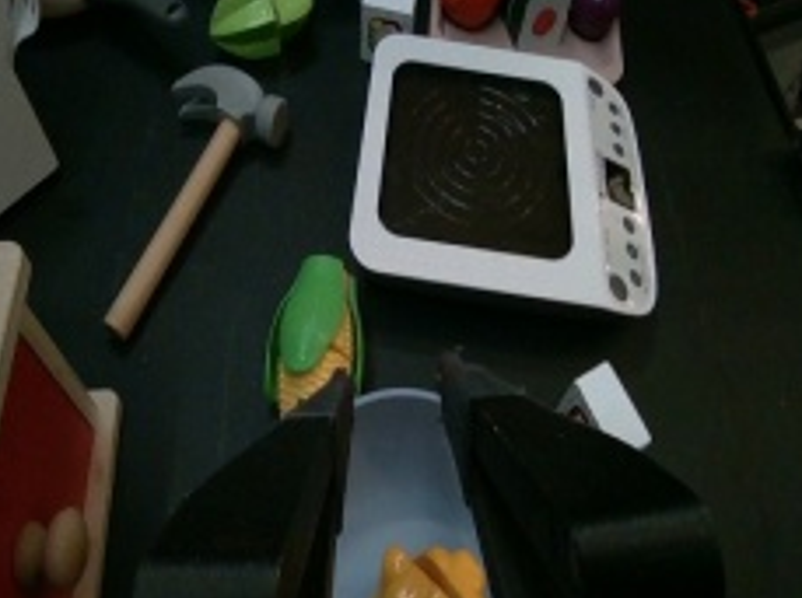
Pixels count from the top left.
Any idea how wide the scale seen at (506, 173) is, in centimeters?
The scale seen at (506, 173): about 15.8cm.
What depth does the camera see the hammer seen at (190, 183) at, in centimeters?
Maybe 32.4cm.
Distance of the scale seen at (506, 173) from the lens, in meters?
I'd say 0.312m.
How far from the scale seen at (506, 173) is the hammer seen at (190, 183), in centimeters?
18.4cm or so.
